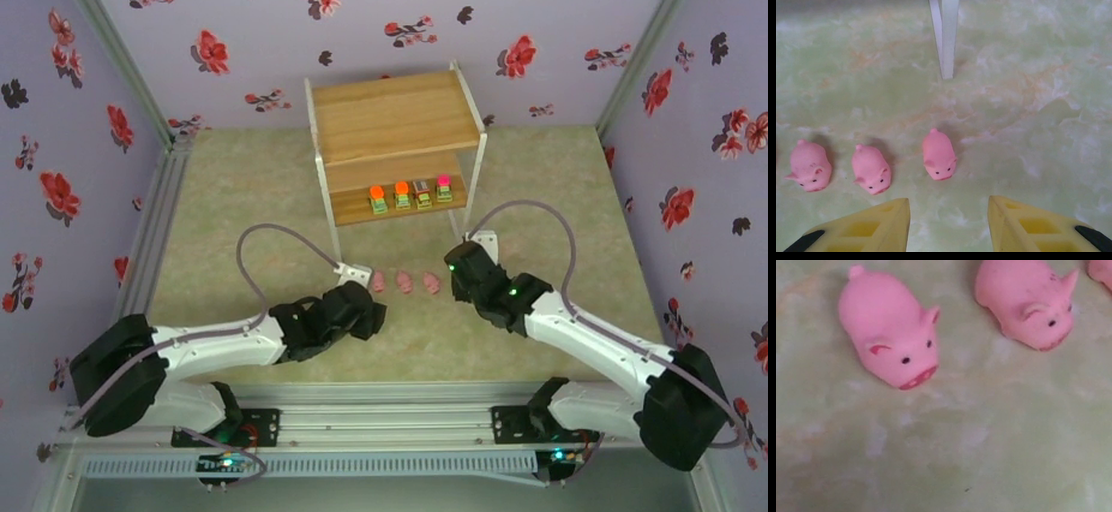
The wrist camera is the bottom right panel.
breadth of the pig at (887, 328) (inches): 1.8
viewer distance to the pig at (887, 328) (inches): 6.4
